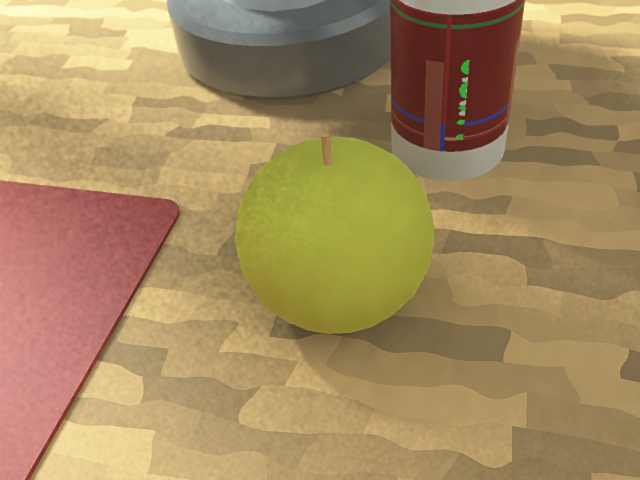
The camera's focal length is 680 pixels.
<question>please estimate depth for pixel (275, 18)</question>
<answer>32.0 cm.</answer>
<question>Pixel (81, 356) is how far from pixel (267, 83)?</question>
<answer>15.8 cm.</answer>
<question>Give me the depth of pixel (514, 220).</question>
<answer>26.1 cm.</answer>
